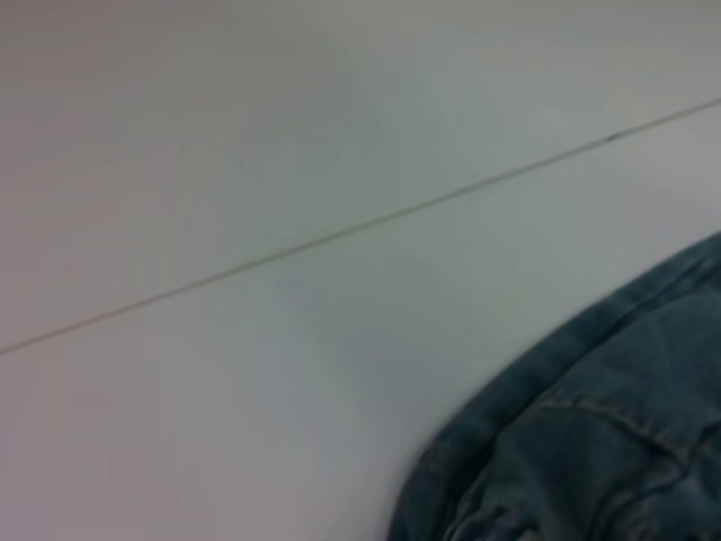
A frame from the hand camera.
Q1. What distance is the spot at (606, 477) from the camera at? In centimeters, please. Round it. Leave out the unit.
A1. 25

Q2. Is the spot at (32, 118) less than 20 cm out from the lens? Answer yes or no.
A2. No

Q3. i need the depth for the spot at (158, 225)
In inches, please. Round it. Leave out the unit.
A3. 15

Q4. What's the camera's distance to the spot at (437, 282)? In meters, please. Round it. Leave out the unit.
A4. 0.35

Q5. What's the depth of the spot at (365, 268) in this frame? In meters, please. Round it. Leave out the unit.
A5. 0.36

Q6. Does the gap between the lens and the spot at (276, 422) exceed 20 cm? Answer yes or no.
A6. Yes

